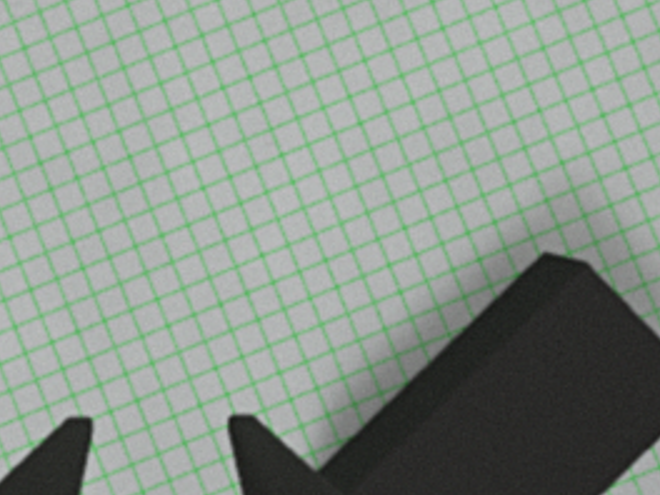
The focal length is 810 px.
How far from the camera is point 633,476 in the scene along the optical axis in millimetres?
336

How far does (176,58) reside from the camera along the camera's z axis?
0.290 metres

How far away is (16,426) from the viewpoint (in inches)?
11.55

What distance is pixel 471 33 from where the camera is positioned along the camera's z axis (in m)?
0.309

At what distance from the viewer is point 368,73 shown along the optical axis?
304 millimetres

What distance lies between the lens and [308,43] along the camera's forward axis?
0.299 metres

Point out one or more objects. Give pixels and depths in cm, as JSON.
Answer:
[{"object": "box", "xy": [516, 428], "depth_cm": 29.1}]

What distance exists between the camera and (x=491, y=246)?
1.045 feet
